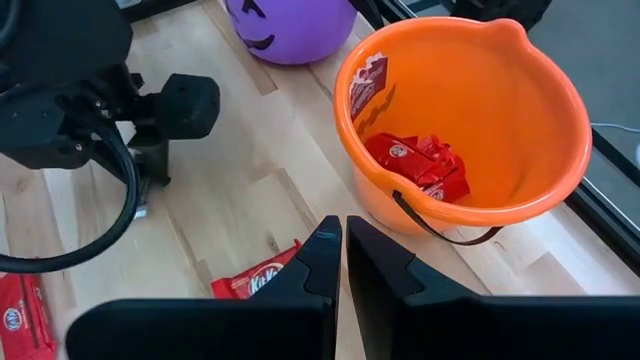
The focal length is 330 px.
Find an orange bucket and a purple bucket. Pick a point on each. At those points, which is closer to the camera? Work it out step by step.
Orange bucket: at (463, 85), depth ≈ 28.1 cm
Purple bucket: at (294, 31), depth ≈ 33.4 cm
Comparison: 28.1 < 33.4
Closer: orange bucket
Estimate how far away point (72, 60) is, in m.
0.168
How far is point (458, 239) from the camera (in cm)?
31.1
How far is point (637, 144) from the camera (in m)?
1.357
